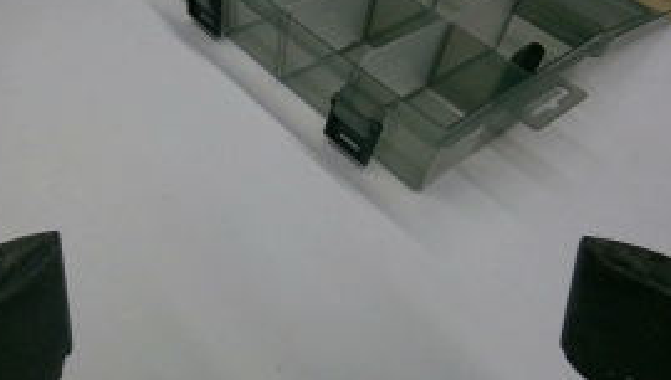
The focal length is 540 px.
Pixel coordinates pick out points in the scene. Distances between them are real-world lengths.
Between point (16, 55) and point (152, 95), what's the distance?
In the real scene, point (16, 55) and point (152, 95) are separated by 3.1 inches, point to point.
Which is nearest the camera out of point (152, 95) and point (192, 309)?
In this photo, of point (152, 95) and point (192, 309), the one closer to the camera is point (192, 309).
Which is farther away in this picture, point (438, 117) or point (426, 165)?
In this photo, of point (438, 117) and point (426, 165), the more distant one is point (438, 117).
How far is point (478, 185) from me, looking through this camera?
Relative to the camera, point (478, 185) sits at a depth of 10.3 inches.
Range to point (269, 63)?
Seen from the camera, point (269, 63) lies at a depth of 11.3 inches.
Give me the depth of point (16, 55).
The depth of point (16, 55) is 10.6 inches.
